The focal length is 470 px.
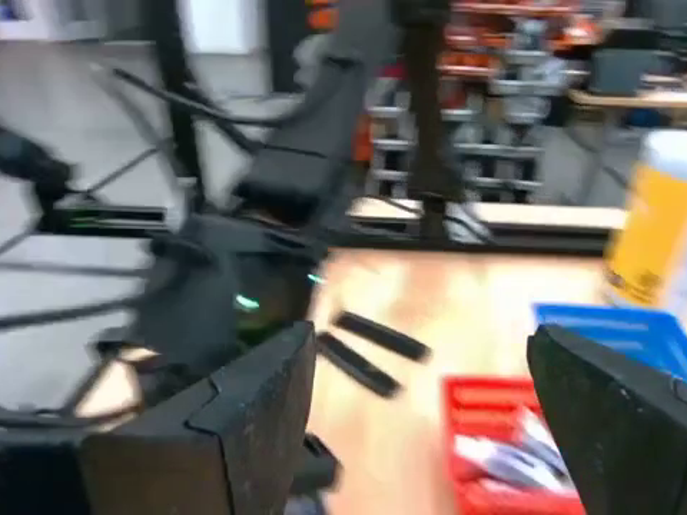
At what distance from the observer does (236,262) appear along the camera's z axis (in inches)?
9.82

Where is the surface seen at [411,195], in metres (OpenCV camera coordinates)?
(0.101, -0.092, 0.678)

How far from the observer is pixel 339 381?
1.616 feet

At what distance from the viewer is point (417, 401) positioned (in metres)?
0.467

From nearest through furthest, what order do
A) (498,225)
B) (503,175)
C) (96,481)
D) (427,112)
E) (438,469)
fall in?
(96,481)
(438,469)
(427,112)
(498,225)
(503,175)

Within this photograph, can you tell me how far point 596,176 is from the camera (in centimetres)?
266.7

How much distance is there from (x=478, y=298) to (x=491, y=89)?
5.699ft

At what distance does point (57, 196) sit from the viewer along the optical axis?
2.479 feet

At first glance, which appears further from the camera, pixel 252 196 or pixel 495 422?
pixel 495 422

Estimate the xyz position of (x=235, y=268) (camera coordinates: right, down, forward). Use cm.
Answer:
(-5.6, 0.6, 24.6)

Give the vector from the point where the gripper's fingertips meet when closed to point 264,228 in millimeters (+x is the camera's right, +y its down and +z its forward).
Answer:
(-65, -37, 173)

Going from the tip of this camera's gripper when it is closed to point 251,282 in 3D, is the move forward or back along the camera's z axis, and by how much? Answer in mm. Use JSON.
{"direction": "forward", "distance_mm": 144}

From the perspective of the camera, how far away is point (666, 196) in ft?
1.608

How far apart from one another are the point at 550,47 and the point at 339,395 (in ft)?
6.633

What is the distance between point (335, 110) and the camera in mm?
319

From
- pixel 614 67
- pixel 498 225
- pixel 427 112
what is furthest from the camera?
pixel 614 67

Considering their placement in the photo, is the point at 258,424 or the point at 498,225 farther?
the point at 498,225

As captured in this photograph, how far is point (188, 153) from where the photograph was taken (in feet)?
2.202

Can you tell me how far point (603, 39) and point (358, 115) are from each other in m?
2.100

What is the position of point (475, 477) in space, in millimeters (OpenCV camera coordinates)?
(110, 182, 375)

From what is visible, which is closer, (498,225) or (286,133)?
(286,133)

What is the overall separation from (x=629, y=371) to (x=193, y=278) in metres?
0.208

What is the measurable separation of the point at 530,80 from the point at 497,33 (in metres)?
0.248

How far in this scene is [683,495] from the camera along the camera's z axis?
5.7 centimetres

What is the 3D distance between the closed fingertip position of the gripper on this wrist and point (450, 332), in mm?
463

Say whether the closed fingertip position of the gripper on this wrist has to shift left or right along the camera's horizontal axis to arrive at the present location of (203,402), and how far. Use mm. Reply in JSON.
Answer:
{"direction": "left", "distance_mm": 38}

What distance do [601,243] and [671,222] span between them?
201mm
